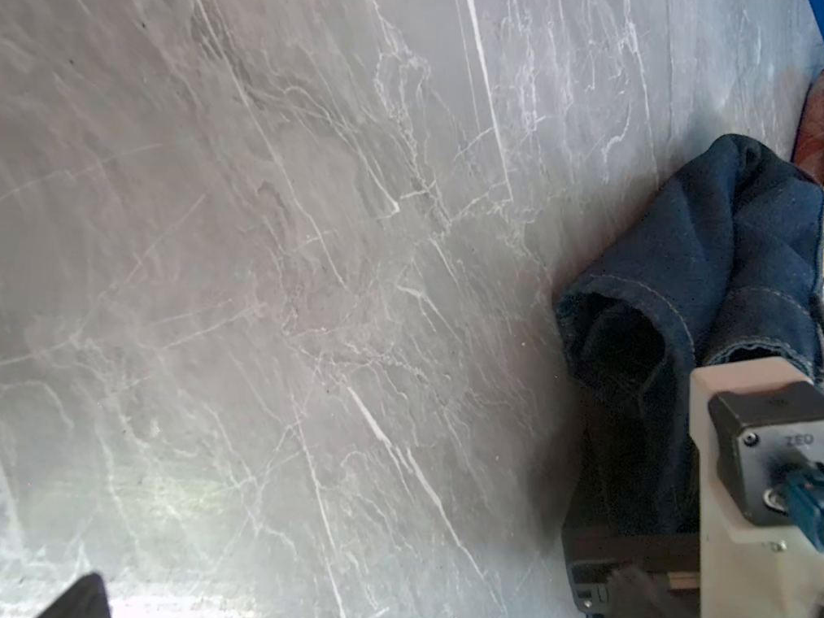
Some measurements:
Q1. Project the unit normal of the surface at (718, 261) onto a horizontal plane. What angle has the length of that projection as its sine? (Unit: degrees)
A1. 31

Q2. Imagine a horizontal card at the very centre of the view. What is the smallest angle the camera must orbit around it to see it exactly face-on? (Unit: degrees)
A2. 43

